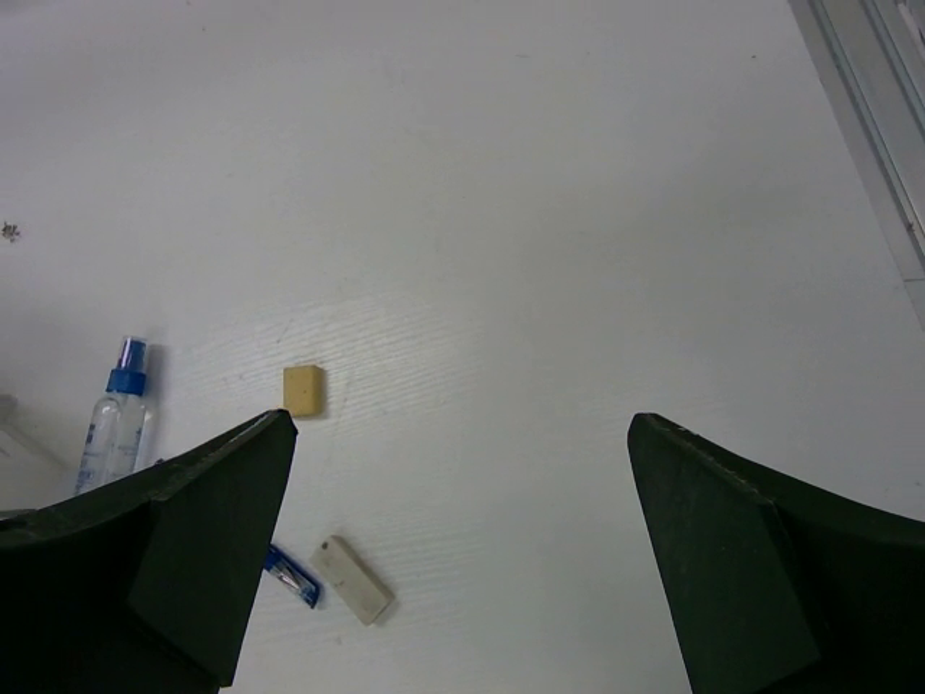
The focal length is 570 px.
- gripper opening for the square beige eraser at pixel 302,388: 0.027 m
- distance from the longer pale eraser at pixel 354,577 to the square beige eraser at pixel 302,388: 0.121 m
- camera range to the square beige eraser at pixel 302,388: 0.369 m
